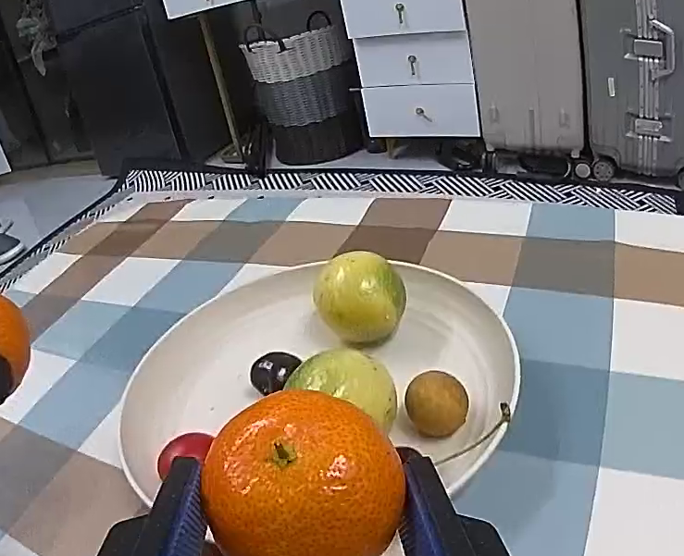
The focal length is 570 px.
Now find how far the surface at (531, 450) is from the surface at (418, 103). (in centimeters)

146.8 centimeters.

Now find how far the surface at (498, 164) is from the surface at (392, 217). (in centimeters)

122.5 centimeters.

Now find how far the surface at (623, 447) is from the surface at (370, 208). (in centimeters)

28.8 centimeters.

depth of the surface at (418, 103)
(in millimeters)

1575 millimeters.

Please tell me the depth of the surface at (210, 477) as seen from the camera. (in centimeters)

10.3 centimeters.

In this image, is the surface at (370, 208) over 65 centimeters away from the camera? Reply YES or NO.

NO.

